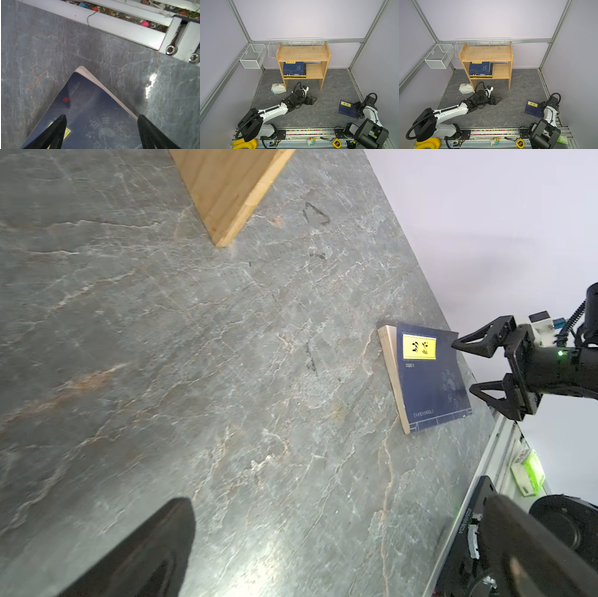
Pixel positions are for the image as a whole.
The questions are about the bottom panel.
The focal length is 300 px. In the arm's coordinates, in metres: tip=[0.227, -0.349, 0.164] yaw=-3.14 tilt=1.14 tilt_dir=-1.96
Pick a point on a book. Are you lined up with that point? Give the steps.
Book: at (430, 377)
Spot straight below the gripper: (178, 528)
Error right in the image ≈ 0.298 m
Error up in the image ≈ 0.179 m
Image right, in the arm's axes = (cos(yaw), sin(yaw)) = (cos(-3.14), sin(-3.14)) = (-1.000, -0.002)
Image up, in the arm's axes = (-sin(yaw), cos(yaw)) = (0.002, -1.000)
Move = error right × image right + error up × image up = 0.298 × (-1.000, -0.002) + 0.179 × (0.002, -1.000) = (-0.298, -0.180) m
Goal = tip + move = (0.227, -0.349) + (-0.298, -0.180) = (-0.071, -0.529) m
Distance to move = √((-0.298)² + (-0.180)²) = 0.348 m
Lined up (within 0.02 m)? 0.348 ≥ 0.02, so no
